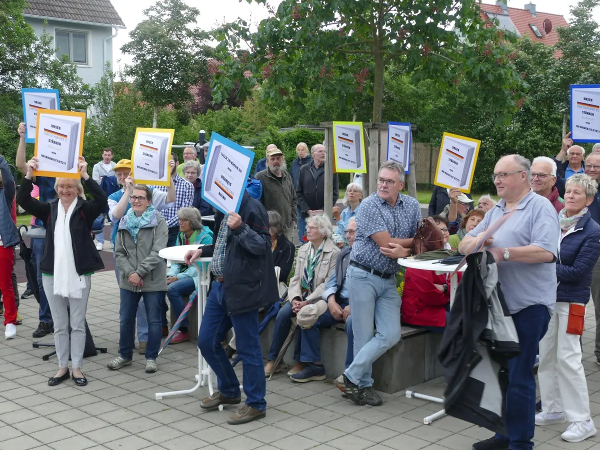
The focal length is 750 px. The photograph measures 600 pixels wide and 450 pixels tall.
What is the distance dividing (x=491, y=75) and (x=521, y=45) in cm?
2568

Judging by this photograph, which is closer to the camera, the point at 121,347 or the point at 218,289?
the point at 218,289

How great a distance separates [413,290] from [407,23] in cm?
377

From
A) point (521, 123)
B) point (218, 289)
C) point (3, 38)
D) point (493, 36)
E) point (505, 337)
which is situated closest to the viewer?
point (505, 337)

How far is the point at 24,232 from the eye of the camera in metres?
9.28

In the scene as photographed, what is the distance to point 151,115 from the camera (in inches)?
1526

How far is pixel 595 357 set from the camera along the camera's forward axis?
750cm

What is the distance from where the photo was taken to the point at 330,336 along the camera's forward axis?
6.93 m

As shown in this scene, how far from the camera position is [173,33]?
133ft

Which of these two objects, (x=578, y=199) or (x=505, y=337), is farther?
(x=578, y=199)

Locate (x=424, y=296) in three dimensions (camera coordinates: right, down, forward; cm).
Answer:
(109, 63, 655)

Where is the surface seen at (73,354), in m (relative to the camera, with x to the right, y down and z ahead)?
(-2.10, 1.21, 7.05)

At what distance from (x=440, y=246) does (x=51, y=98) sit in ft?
16.3

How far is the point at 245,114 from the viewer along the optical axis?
32724 millimetres

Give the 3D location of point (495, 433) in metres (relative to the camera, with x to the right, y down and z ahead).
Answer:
(1.40, 1.49, 5.32)

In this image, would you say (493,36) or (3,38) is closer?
(493,36)

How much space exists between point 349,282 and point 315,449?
54.4 inches

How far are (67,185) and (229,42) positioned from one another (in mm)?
3388

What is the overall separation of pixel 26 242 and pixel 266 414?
35.2 ft

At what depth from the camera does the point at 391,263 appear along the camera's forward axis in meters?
5.95

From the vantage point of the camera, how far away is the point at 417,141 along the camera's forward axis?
33.2 metres

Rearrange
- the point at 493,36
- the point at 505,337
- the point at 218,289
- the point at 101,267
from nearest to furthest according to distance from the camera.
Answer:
the point at 505,337 < the point at 218,289 < the point at 101,267 < the point at 493,36

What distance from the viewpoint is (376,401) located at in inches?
244
